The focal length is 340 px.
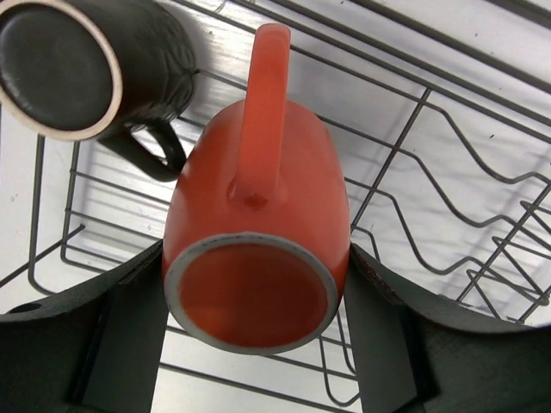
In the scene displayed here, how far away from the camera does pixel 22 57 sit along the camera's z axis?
118 mm

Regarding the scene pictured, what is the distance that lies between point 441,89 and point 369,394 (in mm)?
190

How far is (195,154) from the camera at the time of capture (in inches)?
5.20

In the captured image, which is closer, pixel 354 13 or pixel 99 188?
pixel 354 13

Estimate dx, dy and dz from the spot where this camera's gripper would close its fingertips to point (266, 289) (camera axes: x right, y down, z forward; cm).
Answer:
(0.3, 0.8, -4.1)

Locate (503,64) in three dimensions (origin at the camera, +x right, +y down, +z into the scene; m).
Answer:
(0.143, -0.091, 0.209)

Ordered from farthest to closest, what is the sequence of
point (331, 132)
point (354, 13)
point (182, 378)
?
point (182, 378) → point (331, 132) → point (354, 13)

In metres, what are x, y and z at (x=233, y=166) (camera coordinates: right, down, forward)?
(-0.013, -0.014, 0.111)

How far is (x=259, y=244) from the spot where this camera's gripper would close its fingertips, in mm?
52

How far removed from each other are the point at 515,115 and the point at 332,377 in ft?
0.93

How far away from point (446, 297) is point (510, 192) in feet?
0.33

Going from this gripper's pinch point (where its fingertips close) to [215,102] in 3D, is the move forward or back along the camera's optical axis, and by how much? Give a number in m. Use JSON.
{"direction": "forward", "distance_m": 0.073}

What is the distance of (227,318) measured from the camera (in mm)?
116

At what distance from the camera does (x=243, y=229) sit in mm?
96

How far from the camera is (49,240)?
0.27m

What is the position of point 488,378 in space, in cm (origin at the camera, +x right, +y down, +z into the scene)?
(3.3, 2.6, 5.2)

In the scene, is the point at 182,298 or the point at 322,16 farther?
the point at 322,16

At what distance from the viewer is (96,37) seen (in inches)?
4.50

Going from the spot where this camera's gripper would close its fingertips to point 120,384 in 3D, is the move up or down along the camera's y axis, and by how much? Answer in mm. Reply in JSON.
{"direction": "down", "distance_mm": 31}

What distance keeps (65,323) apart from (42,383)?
0.036ft

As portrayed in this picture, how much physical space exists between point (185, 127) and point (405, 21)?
153 mm

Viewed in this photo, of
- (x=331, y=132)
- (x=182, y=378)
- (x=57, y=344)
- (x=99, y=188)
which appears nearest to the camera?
(x=57, y=344)

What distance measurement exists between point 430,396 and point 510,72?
223 mm

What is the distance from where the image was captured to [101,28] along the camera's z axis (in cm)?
11.5

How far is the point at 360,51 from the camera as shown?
0.676ft

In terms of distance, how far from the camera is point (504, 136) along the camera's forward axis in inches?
9.02
